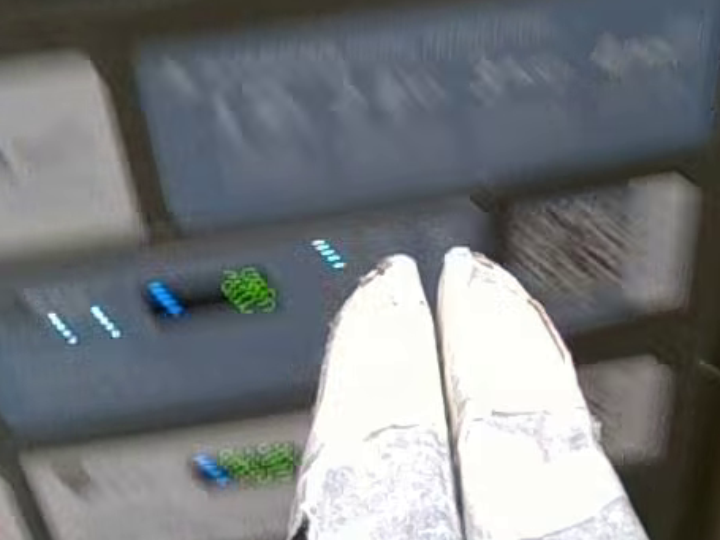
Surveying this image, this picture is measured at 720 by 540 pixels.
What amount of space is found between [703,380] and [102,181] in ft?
1.287

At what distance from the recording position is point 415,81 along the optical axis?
49.5 cm

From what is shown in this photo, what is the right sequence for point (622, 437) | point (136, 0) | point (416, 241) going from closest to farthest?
point (136, 0), point (416, 241), point (622, 437)

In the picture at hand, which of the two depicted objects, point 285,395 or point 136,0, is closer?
point 136,0

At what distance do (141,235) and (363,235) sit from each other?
113mm

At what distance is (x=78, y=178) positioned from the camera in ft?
1.617

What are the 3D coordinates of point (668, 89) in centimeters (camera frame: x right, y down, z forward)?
(15.5, -9.0, 52.2)

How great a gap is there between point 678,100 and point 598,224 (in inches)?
3.02

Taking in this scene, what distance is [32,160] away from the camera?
484 millimetres

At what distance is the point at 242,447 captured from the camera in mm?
609

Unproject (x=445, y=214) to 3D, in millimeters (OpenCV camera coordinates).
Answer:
(45, -29, 540)

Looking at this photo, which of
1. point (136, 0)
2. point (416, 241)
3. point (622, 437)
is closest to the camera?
point (136, 0)

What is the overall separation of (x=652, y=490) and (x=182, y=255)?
1.239 ft

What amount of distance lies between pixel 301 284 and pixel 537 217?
0.130m

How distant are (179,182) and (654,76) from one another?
23.9cm

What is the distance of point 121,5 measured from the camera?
0.449m

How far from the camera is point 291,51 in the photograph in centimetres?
47.5

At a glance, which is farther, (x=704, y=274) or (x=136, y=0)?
(x=704, y=274)

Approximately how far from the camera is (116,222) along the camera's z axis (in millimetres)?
509

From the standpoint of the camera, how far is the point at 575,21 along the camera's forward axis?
0.492 m

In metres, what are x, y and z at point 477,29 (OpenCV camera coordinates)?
(0.055, -0.111, 0.486)

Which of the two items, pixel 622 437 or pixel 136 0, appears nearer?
pixel 136 0

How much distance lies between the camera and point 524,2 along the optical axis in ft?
1.579
